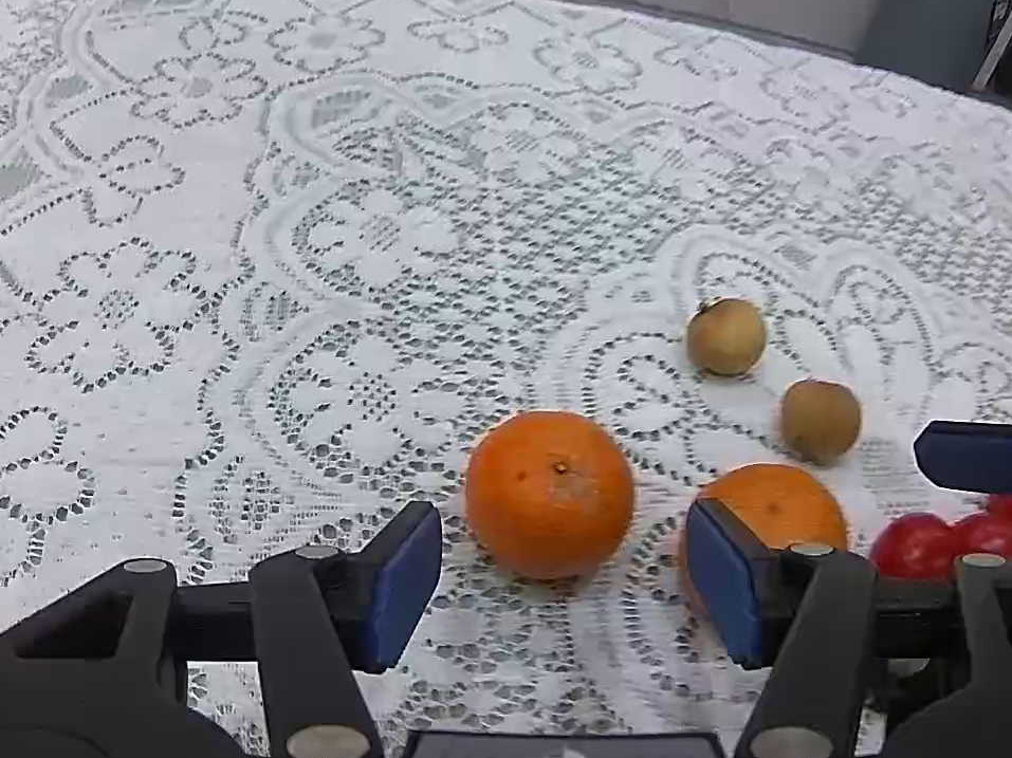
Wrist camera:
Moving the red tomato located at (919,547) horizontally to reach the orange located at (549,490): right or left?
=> left
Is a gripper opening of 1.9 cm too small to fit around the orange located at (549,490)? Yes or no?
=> Yes
